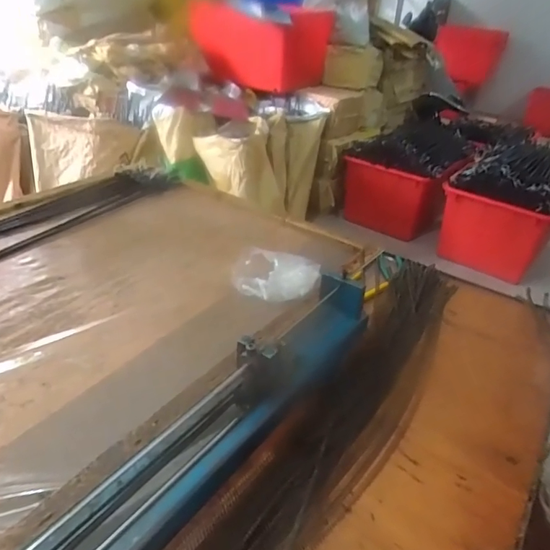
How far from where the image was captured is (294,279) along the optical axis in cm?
93.8

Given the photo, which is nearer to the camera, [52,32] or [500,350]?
[500,350]

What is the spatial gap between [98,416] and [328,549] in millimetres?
348

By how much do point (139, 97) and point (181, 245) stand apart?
152.0 centimetres

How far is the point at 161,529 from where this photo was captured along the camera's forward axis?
0.45 m

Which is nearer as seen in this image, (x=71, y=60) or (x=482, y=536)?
(x=482, y=536)

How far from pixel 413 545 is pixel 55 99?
251.6 cm

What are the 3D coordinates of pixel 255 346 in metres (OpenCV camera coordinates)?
(-0.024, 0.086, 0.565)

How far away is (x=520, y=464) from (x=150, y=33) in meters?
2.51

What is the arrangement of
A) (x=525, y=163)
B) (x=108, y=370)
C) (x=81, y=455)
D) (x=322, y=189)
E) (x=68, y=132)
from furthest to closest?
(x=322, y=189) → (x=525, y=163) → (x=68, y=132) → (x=108, y=370) → (x=81, y=455)

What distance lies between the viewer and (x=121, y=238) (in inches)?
42.19

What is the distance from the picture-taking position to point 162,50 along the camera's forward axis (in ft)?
8.11

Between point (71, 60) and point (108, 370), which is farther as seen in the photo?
point (71, 60)

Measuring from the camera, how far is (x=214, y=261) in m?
1.00

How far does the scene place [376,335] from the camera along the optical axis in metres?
0.78

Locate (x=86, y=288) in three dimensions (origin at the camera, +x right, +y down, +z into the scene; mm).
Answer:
(-366, 26, 914)

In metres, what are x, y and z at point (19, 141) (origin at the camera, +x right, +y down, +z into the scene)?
(-1.114, -0.581, 2.050)

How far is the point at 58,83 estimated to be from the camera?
2.34 meters

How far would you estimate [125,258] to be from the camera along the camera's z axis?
1006 mm

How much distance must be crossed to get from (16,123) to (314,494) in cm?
209.0

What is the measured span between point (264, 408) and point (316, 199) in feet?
7.95

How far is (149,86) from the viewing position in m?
2.35

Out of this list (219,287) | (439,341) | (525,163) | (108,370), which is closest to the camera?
(108,370)
